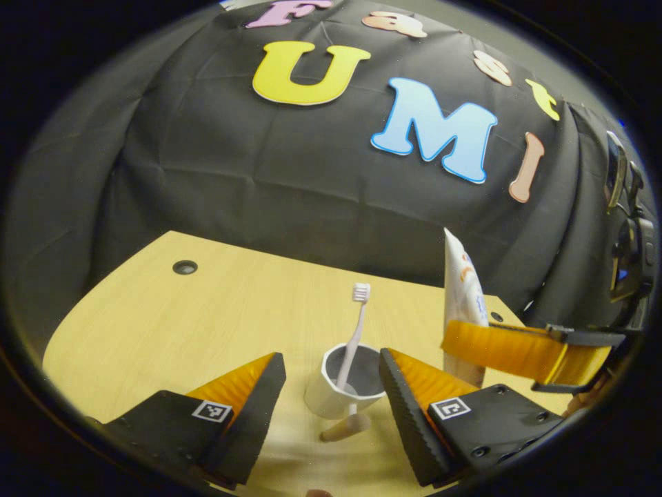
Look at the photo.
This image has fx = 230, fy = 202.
Find the distance between the wooden desktop at pixel x=174, y=324 and the camera. 260 millimeters
Is the spot at pixel x=156, y=332 further back in the scene than the spot at pixel x=452, y=163? Return a boolean. false
Can you tell how far the spot at pixel x=434, y=302 is from the camera? 526 millimeters
If I drew a straight line from the wooden desktop at pixel x=174, y=324 to the spot at pixel x=300, y=410, how long would it be? 237 millimeters
how far away is the spot at pixel x=254, y=306 from the camera in this shot 361 millimeters
